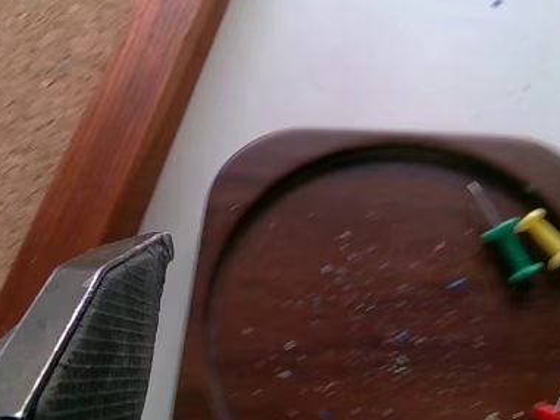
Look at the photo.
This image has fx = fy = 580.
Input: How far off is the surface at (404, 168) from whoever took this picture in centimeters?
Output: The depth is 13.9cm.
Input: How far off is the surface at (277, 2) from whoever took this picture in centimeters?
Output: The depth is 16.0cm.
Input: How far off is the surface at (532, 291) from whoever took this picture in centimeters?
Output: The depth is 12.7cm.
Input: How far off is the surface at (131, 417) from whoever took this picture in centimeters?
Output: The depth is 8.2cm.
Input: How far off is the surface at (193, 310) from whoever took this picture in centimeters?
Output: The depth is 12.2cm.
Input: How far off is the surface at (184, 300) from whoever took this picture in centimeters?
Output: The depth is 13.4cm.
